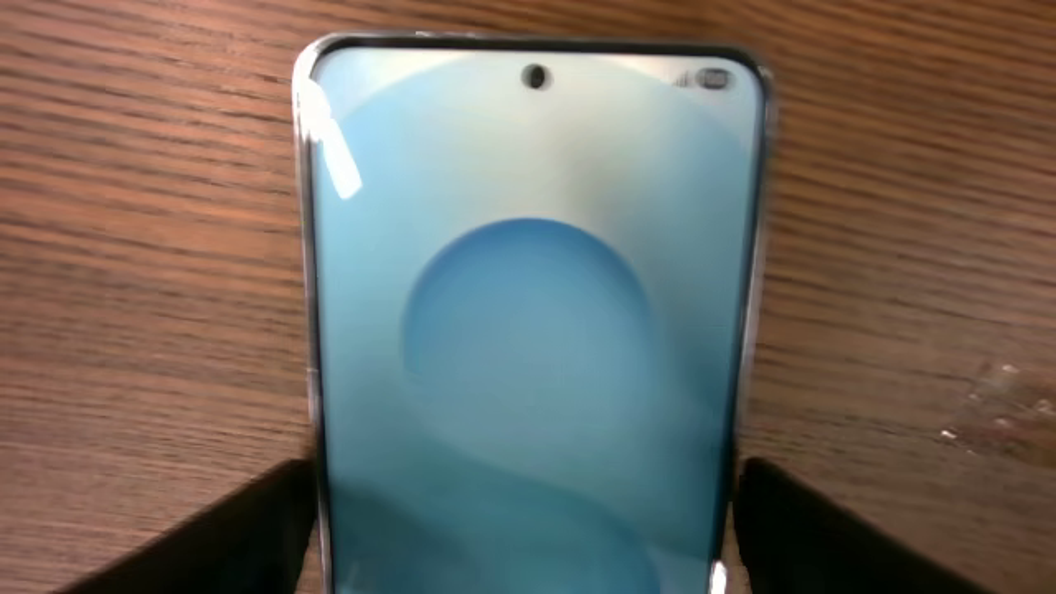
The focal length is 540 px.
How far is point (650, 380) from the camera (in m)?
0.09
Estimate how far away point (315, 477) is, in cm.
9.4
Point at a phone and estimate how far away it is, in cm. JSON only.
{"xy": [530, 170], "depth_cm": 7.9}
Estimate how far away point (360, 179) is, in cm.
8.0
